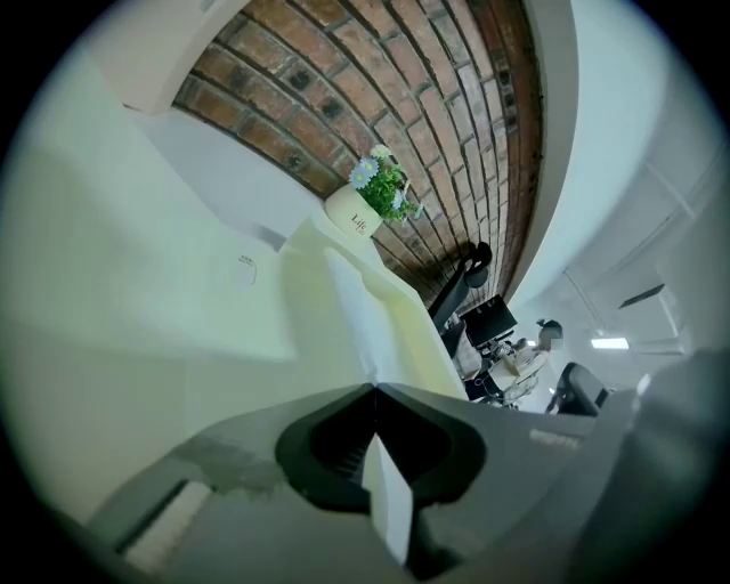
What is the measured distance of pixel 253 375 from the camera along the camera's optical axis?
9.0 cm

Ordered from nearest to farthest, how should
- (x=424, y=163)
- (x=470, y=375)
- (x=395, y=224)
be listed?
(x=424, y=163)
(x=395, y=224)
(x=470, y=375)

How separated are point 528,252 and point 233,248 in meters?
1.33

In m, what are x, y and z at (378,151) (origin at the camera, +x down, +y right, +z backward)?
(-0.244, 0.014, -0.237)

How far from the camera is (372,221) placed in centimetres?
34.5

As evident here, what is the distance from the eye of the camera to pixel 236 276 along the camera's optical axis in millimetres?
110

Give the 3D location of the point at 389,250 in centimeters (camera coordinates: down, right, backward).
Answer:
(-16.3, 6.9, -58.8)

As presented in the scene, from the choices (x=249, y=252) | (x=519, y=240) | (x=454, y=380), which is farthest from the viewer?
(x=519, y=240)

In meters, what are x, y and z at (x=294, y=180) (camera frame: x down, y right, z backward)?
(-0.234, -0.151, -0.292)

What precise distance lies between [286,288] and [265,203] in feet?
0.43

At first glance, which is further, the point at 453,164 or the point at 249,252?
the point at 453,164

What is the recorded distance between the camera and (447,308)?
0.75m

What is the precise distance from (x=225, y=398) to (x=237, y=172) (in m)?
0.26

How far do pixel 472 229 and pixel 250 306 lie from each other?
31.12 inches

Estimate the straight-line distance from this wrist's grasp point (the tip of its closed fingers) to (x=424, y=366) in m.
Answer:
0.14

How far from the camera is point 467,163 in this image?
0.37 metres

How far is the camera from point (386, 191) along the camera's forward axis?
28.8 centimetres

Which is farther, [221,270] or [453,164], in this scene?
[453,164]

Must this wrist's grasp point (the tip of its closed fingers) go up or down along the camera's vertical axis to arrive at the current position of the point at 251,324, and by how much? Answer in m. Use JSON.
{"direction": "up", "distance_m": 0.034}

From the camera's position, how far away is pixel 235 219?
0.438 feet

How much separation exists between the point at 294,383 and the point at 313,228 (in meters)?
0.13

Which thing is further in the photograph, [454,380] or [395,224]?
[395,224]

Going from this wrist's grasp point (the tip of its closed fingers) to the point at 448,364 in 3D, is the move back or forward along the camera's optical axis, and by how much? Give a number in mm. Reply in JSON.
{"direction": "forward", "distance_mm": 108}

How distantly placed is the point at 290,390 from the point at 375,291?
160 mm

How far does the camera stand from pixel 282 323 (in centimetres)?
12.6

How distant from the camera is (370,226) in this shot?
0.35 m

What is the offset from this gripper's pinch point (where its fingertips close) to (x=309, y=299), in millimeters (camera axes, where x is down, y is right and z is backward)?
(-51, -66, -50)
